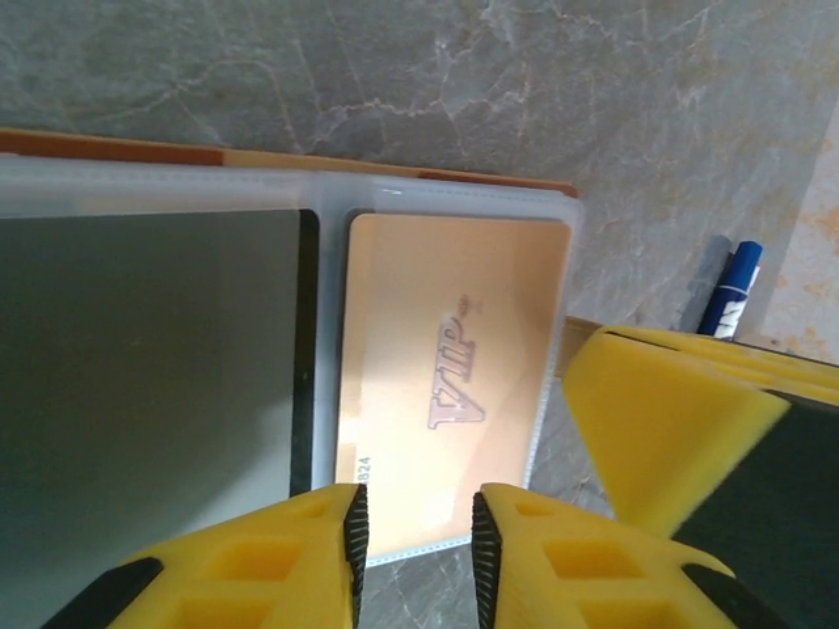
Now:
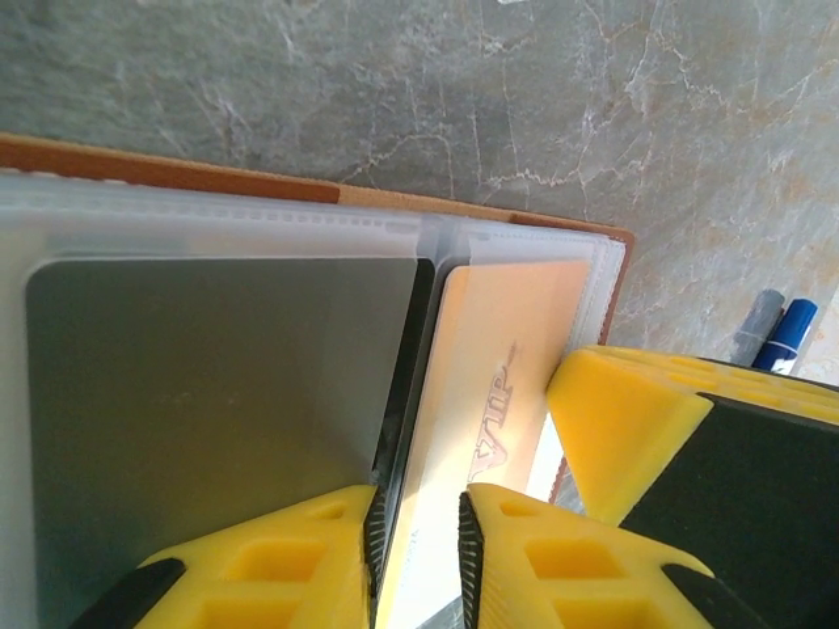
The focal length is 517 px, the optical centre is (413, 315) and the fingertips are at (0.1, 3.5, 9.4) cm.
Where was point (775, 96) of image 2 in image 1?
[670, 28]
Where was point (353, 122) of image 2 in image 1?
[147, 45]
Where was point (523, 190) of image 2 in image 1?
[376, 121]
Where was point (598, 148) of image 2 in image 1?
[461, 78]
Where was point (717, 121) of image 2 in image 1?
[604, 53]
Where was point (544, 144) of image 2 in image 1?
[392, 73]
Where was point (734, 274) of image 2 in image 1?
[662, 215]
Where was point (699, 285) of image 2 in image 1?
[620, 225]
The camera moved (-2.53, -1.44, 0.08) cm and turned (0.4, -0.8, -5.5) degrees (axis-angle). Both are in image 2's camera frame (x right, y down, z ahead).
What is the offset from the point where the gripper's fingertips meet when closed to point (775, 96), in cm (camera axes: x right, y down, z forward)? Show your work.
In image 1: (670, 28)
Lens distortion: small
With the camera's turn undone = (670, 28) rotated by (-0.4, 0.8, 5.5) degrees = (704, 57)
Shift in x = 704 - 775 = -71 px
Pixels from centre = 704 - 413 = 291 px
Depth = (focal length * move right - pixels from centre * move ahead) / shift = (517 * (-2.53) - 291 * 0.08) / (-71) = (-1308.01 - 23.28) / (-71) = -1331.29 / (-71) = 18.8 cm
Right of the camera ≈ 13.4 cm
Down from the camera ≈ -8.0 cm
From the fingertips = (right, down, depth) - fingertips = (13.4, -8.0, 18.8) - (0.1, 3.5, 9.4) = (13.3, -11.5, 9.4) cm
Between the fingers? no
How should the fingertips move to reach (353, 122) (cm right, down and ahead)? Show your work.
In image 1: (147, 45)
Lens distortion: small
With the camera's turn undone = (147, 45) rotated by (-0.4, 0.8, 5.5) degrees = (184, 28)
Shift in x = 184 - 353 = -169 px
Pixels from centre = 184 - 413 = -229 px
Depth = (focal length * move right - pixels from centre * move ahead) / shift = (517 * (-2.53) - (-229) * 0.08) / (-169) = (-1308.01 - (-18.32)) / (-169) = -1289.69 / (-169) = 7.6 cm
Right of the camera = (x - centre x) * depth / focal length = (353 - 413) * 7.6 / 517 = -0.9 cm
Down from the camera = (y - centre y) * depth / focal length = (122 - 315) * 7.6 / 517 = -2.8 cm
From the fingertips = (right, down, depth) - fingertips = (-0.9, -2.8, 7.6) - (0.1, 3.5, 9.4) = (-1.0, -6.3, -1.8) cm
Between the fingers? no
